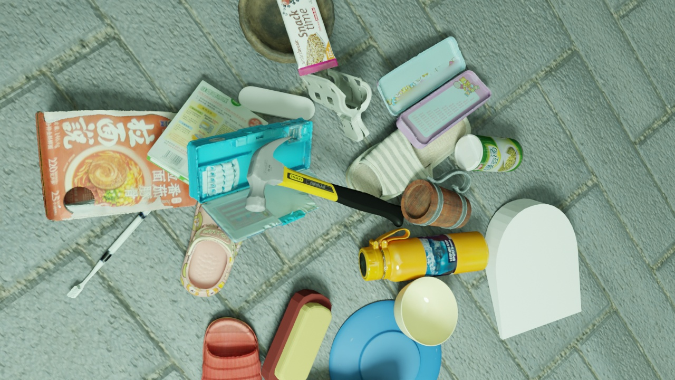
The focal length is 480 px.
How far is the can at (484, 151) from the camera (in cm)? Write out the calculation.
Edges: (453, 151), (523, 154)
Real size ≈ 13.0 cm
Apparent size = √((523 − 453)² + (154 − 151)²) = 70 px
Distance from the camera = focal length × real size ÷ apparent size = 480 × 13.0 ÷ 70 = 89.1 cm
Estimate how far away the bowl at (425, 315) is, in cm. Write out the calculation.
Edges: (425, 276), (425, 346)
Real size ≈ 12.6 cm
Apparent size = 346 − 276 = 70 px
Distance from the camera = focal length × real size ÷ apparent size = 480 × 12.6 ÷ 70 = 86.4 cm
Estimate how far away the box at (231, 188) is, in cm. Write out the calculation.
Edges: (188, 167), (310, 167)
Real size ≈ 19.4 cm
Apparent size = 310 − 188 = 122 px
Distance from the camera = focal length × real size ÷ apparent size = 480 × 19.4 ÷ 122 = 76.3 cm
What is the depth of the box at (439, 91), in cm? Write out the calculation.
Edges: (397, 128), (476, 74)
Real size ≈ 17.7 cm
Apparent size = √((476 − 397)² + (128 − 74)²) = 96 px
Distance from the camera = focal length × real size ÷ apparent size = 480 × 17.7 ÷ 96 = 88.5 cm
